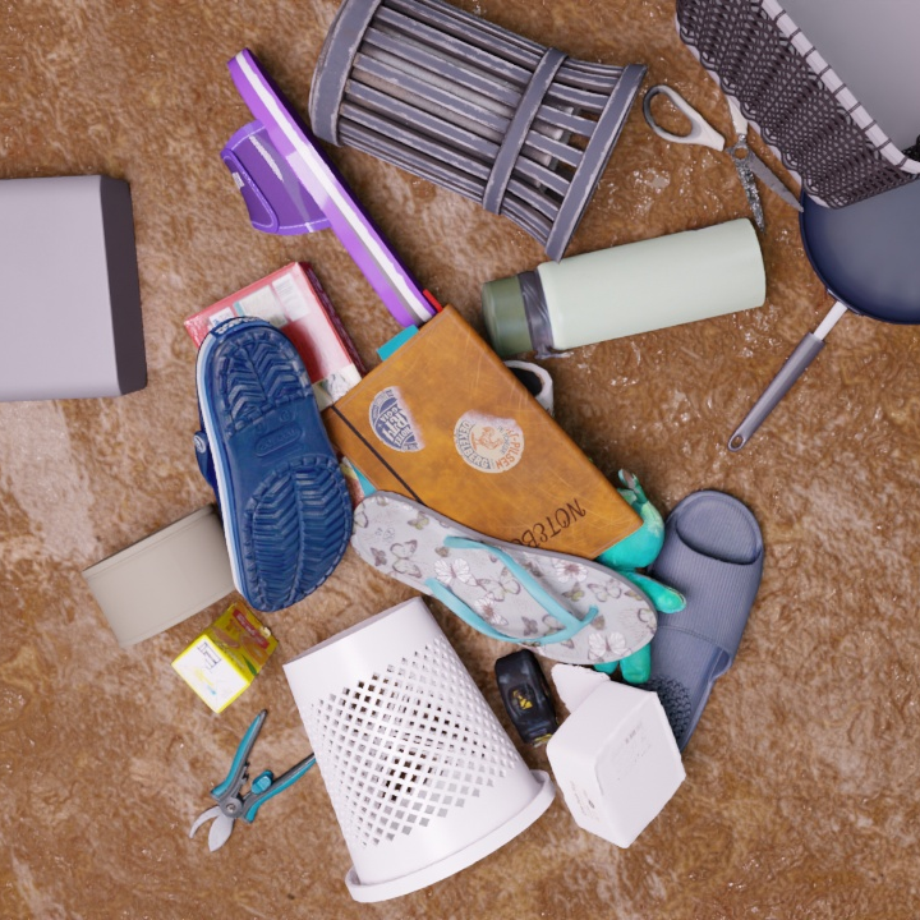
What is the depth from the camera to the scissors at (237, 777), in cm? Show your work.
Opposite edges: (308, 755), (216, 850)
Actual span across the line of sight: about 12.4 cm
Span in pixels = sqrt((308 - 216)^2 + (850 - 755)^2) = 132 px
Focal length: about 1170 px
Depth = focal length * actual span / span in pixels = 1170 * 12.4 / 132 = 109.9 cm
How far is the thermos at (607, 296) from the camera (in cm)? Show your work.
Opposite edges: (485, 323), (763, 258)
Actual span across the line of sight: about 24.0 cm
Span in pixels = sqrt((763 - 485)^2 + (323 - 258)^2) = 285 px
Depth = focal length * actual span / span in pixels = 1170 * 24.0 / 285 = 98.5 cm
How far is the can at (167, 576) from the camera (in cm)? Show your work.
Opposite edges: (101, 610), (226, 544)
Actual span across the line of sight: about 12.2 cm
Span in pixels = sqrt((226 - 101)^2 + (610 - 544)^2) = 141 px
Depth = focal length * actual span / span in pixels = 1170 * 12.2 / 141 = 101.2 cm
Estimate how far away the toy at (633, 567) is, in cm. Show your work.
Opposite edges: (635, 475), (634, 683)
Actual span across the line of sight: about 17.7 cm
Span in pixels = sqrt((635 - 634)^2 + (683 - 475)^2) = 208 px
Depth = focal length * actual span / span in pixels = 1170 * 17.7 / 208 = 99.6 cm
